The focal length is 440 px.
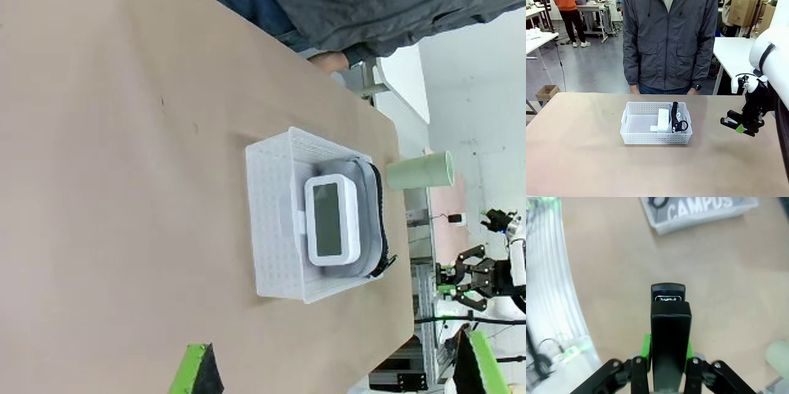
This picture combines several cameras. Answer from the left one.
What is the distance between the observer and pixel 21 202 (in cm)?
30.8

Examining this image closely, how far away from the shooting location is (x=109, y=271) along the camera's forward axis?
0.372 meters

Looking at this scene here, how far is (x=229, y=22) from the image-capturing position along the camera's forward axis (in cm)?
57.1

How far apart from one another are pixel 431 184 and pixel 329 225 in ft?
1.487

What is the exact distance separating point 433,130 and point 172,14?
3.262 metres

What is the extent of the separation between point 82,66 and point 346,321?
607 millimetres

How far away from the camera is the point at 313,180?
673mm

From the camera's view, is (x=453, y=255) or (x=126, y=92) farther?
(x=453, y=255)

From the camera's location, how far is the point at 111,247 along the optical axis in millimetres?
378

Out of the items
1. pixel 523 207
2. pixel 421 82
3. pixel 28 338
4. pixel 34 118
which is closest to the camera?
pixel 28 338

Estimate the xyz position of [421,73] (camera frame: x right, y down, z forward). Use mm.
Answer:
(653, -527, 1727)

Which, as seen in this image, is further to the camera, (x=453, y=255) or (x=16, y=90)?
(x=453, y=255)

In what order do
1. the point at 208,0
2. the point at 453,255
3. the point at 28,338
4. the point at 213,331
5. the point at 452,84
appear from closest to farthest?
the point at 28,338 < the point at 213,331 < the point at 208,0 < the point at 453,255 < the point at 452,84

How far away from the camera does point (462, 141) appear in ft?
10.564

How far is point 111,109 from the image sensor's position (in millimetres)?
394

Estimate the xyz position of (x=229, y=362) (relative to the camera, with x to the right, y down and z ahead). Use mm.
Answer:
(-41, 192, 487)

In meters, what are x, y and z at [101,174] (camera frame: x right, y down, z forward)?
(-0.145, -0.021, 0.379)

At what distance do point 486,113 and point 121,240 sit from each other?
3374mm

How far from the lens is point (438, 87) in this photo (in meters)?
3.351

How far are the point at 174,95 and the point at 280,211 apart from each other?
182 mm

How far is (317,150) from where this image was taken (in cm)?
62.9

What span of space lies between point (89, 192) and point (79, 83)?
9.9 cm
